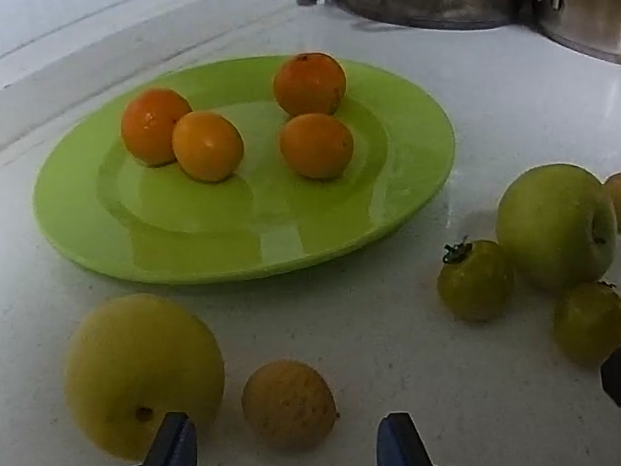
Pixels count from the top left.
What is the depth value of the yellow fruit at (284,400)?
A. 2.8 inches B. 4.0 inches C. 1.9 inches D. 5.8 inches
D
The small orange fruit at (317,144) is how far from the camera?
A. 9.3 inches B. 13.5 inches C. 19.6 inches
A
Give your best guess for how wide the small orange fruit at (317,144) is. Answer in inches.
1.4 inches
